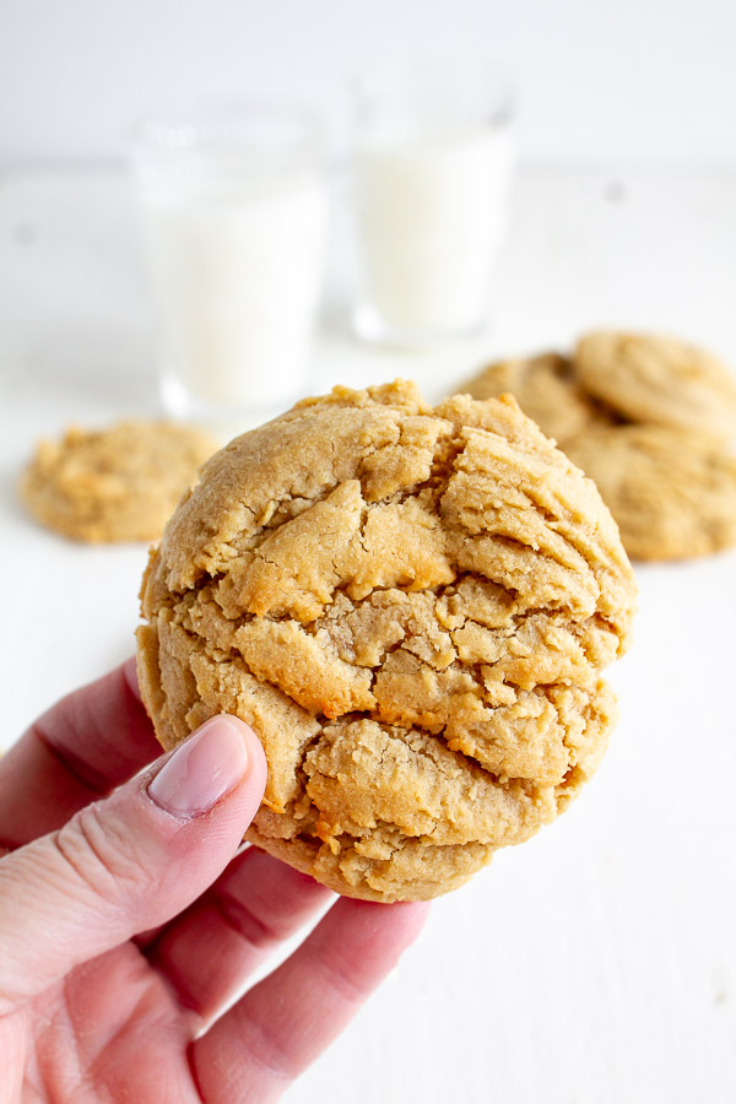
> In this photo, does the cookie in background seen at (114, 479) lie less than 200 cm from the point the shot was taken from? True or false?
true
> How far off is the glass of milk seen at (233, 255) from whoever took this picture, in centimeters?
69.9
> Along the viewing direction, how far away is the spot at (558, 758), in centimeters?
44.5
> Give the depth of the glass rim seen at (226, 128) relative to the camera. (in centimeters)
73.3
